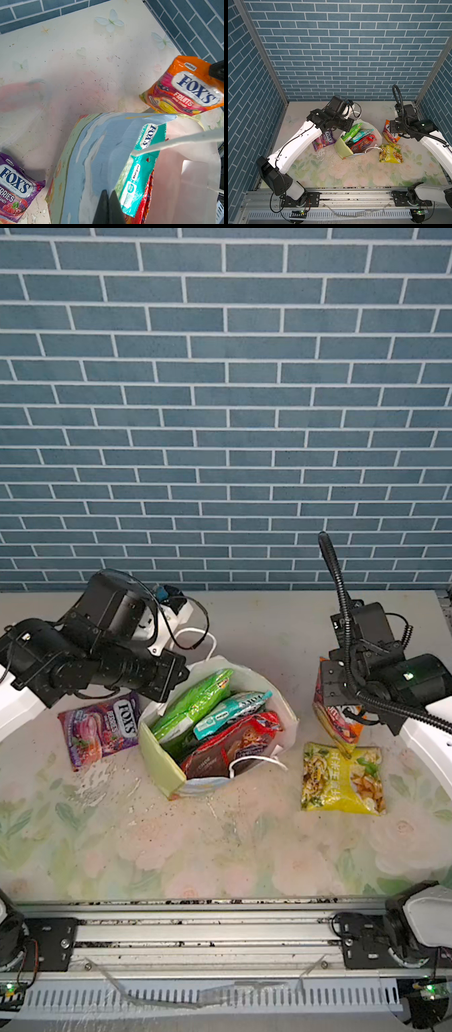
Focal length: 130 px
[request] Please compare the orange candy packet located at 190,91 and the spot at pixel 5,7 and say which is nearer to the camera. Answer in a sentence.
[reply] Out of the orange candy packet located at 190,91 and the spot at pixel 5,7, closest to the camera is the orange candy packet located at 190,91.
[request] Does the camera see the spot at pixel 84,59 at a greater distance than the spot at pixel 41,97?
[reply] Yes.
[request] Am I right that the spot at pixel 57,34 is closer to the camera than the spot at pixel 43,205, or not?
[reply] No.
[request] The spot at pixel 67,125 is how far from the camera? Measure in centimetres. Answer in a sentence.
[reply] Relative to the camera, the spot at pixel 67,125 sits at a depth of 36.2 cm.
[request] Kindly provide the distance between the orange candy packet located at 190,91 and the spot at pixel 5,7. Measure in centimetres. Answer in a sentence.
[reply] The distance separating the orange candy packet located at 190,91 and the spot at pixel 5,7 is roughly 52.4 cm.
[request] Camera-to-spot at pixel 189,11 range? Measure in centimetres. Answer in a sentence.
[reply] Along the camera's viewing axis, the spot at pixel 189,11 is 54.2 cm out.
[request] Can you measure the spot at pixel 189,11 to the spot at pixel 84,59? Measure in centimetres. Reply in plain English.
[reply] Straight-line distance, the spot at pixel 189,11 to the spot at pixel 84,59: 47.2 cm.
